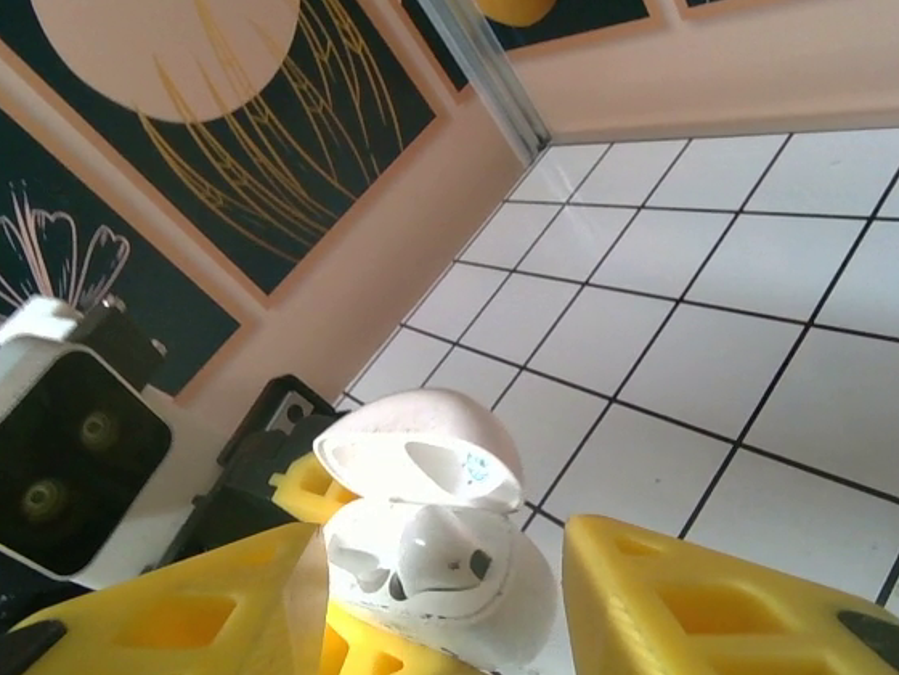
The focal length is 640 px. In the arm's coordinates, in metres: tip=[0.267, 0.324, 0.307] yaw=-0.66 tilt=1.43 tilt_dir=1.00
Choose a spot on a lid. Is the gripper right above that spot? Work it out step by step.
Lid: at (426, 447)
Spot straight below the gripper: (516, 620)
Error right in the image ≈ -0.003 m
Error up in the image ≈ 0.022 m
Image right, in the arm's axes = (cos(yaw), sin(yaw)) = (cos(-0.66), sin(-0.66)) = (0.790, -0.613)
Image up, in the arm's axes = (-sin(yaw), cos(yaw)) = (0.613, 0.790)
Move = error right * image right + error up * image up = -0.003 * (0.790, -0.613) + 0.022 * (0.613, 0.790) = (0.011, 0.019) m
Target = tip + move = (0.267, 0.324) + (0.011, 0.019) = (0.278, 0.343) m
Length of the move = sqrt(0.011^2 + 0.019^2) = 0.022 m
Lined up (within 0.02 m)? 0.022 >= 0.02, so no
